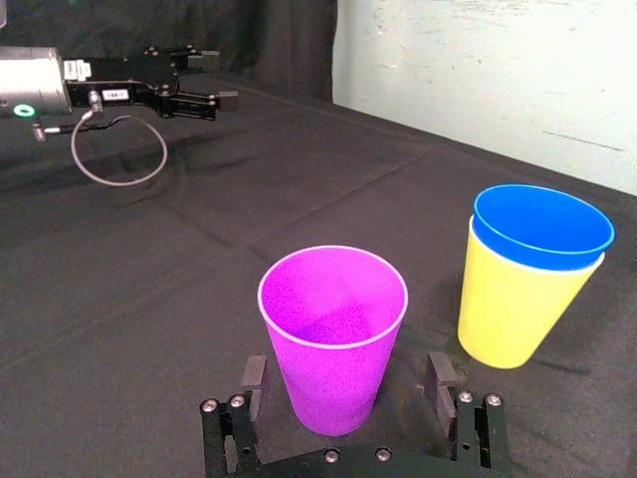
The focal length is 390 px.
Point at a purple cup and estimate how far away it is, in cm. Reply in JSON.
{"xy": [332, 301], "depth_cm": 21.0}
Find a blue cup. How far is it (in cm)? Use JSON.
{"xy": [542, 228], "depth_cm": 22.2}
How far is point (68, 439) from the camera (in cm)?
19.8
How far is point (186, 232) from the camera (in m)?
0.350
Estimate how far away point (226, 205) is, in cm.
38.9
